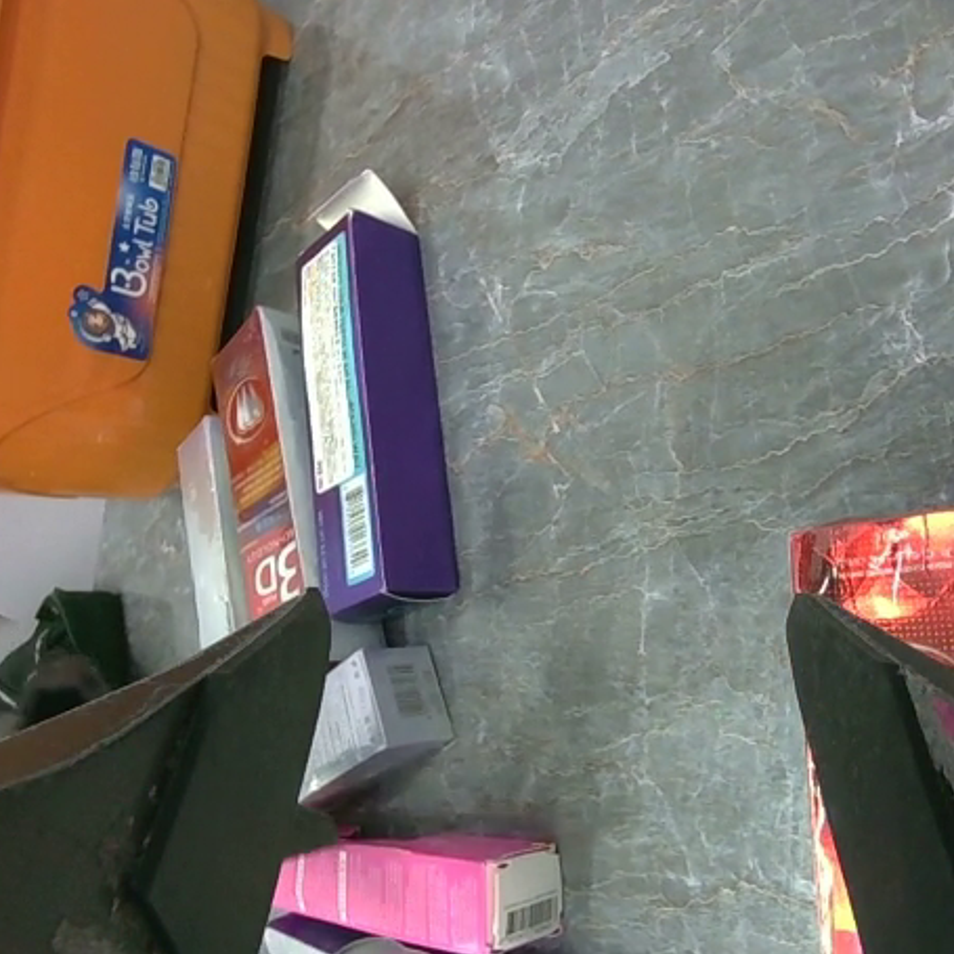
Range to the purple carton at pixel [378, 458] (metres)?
0.352 m
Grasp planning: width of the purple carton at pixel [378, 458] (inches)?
2.3 in
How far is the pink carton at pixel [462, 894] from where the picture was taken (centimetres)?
28.6 cm
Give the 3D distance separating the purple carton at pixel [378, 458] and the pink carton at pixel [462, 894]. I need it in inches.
6.9 in
